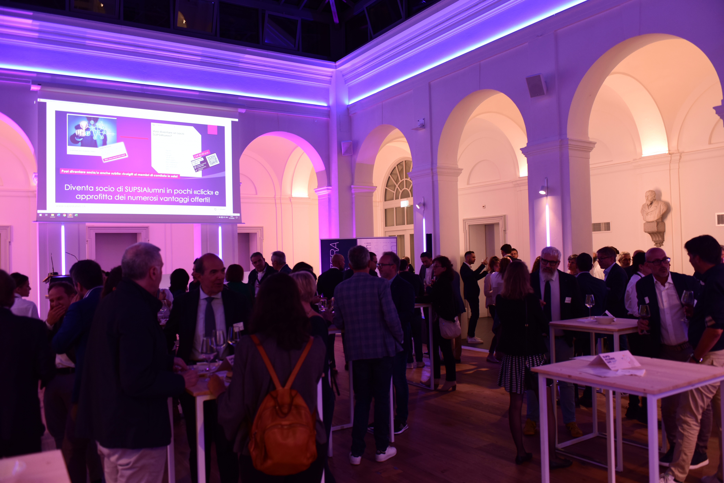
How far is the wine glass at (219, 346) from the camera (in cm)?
330.9
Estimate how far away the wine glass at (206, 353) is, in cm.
298.4
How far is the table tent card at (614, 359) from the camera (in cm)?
306.0
